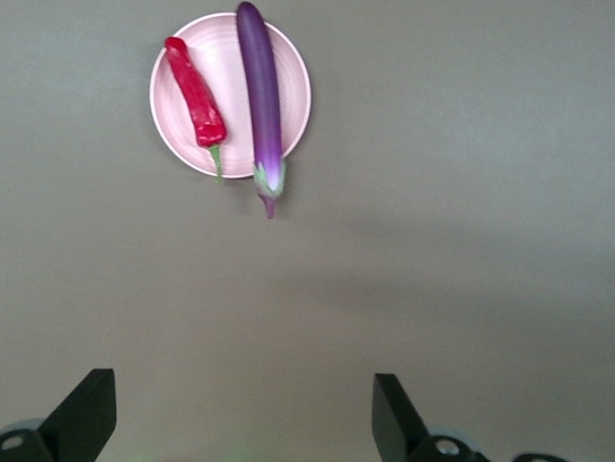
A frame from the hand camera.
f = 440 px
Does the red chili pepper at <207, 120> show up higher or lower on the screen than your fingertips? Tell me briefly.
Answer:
In the image, the red chili pepper at <207, 120> appears higher than the fingertips.
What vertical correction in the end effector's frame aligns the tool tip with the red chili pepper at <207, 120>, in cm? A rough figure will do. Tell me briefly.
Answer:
You'd move 17 cm up.
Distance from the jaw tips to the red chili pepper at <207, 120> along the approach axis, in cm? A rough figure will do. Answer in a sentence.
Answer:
The approach-axis offset between the TCP and the red chili pepper at <207, 120> is 38 cm.
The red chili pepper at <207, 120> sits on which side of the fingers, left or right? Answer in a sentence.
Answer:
The lateral correction needed for the red chili pepper at <207, 120> is to the left.
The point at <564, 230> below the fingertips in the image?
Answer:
No.
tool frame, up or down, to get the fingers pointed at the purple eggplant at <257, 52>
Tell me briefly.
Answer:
The gripper should go up.
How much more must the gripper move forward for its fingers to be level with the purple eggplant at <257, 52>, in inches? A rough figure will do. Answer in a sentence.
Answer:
The purple eggplant at <257, 52> lies ahead of the gripper tips, along the gripper axis, by 14 in.
